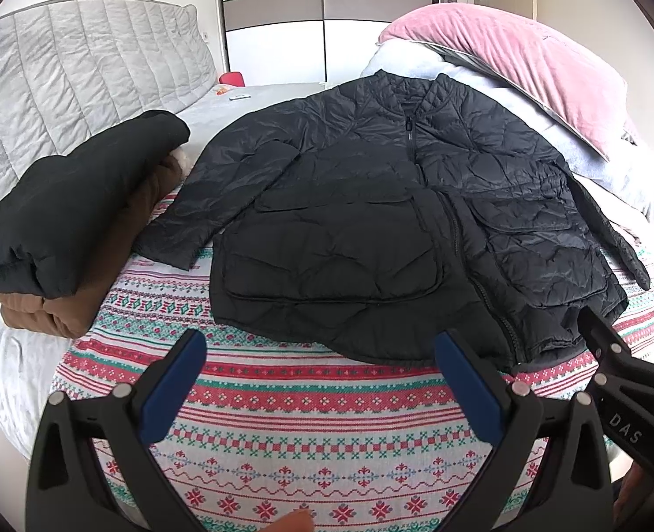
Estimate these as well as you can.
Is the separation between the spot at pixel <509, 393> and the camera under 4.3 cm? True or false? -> false
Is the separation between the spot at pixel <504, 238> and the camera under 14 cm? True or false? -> false
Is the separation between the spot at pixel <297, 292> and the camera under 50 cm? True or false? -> true
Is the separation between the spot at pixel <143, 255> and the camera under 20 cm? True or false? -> false
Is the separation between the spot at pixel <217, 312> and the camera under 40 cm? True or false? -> true
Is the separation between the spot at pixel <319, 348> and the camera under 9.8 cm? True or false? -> false
